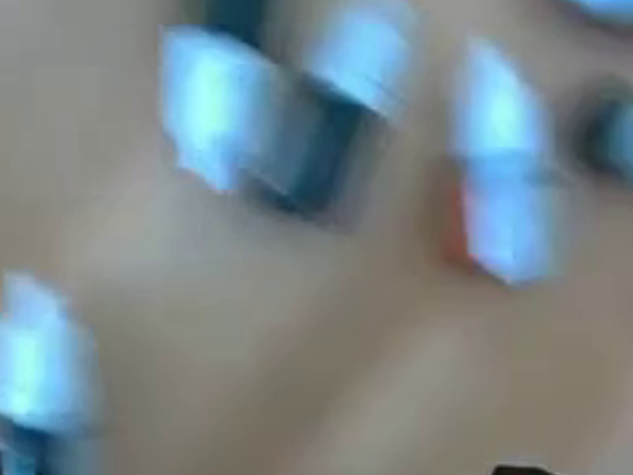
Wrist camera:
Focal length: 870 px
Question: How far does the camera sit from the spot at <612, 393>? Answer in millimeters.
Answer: 231

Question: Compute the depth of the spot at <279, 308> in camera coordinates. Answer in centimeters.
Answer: 18.9

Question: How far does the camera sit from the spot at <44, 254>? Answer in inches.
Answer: 6.5

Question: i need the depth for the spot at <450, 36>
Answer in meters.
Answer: 0.205

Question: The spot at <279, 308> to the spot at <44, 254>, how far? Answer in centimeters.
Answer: 5.2

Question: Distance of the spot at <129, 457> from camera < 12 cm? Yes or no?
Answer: No.

